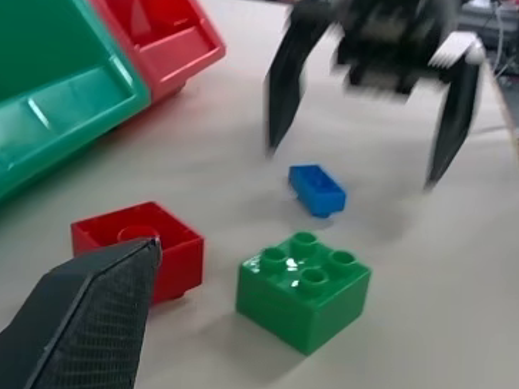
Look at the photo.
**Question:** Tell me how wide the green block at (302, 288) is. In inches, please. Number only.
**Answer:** 1.6

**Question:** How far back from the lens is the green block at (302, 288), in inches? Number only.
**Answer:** 7.0

